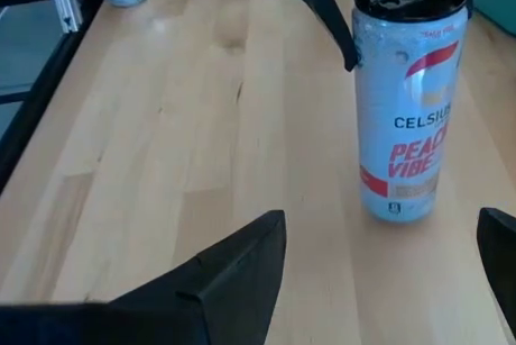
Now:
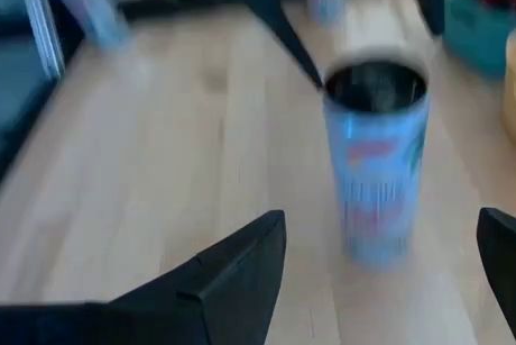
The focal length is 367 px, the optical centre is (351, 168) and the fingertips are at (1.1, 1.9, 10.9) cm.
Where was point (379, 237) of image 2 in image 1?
[400, 196]
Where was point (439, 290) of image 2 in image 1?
[459, 252]
